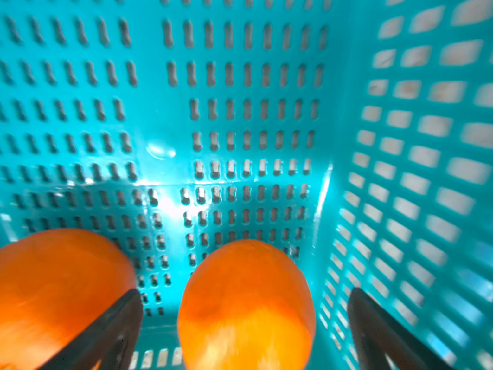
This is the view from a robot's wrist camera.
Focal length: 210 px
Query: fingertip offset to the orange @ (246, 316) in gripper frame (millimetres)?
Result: 0 millimeters right, then 7 millimeters down, then 3 millimeters back.
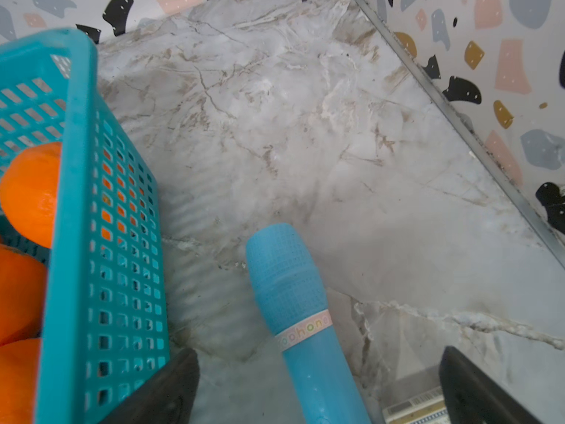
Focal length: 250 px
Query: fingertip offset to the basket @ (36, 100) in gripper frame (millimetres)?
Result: 196 millimeters left, then 80 millimeters up, then 122 millimeters forward.
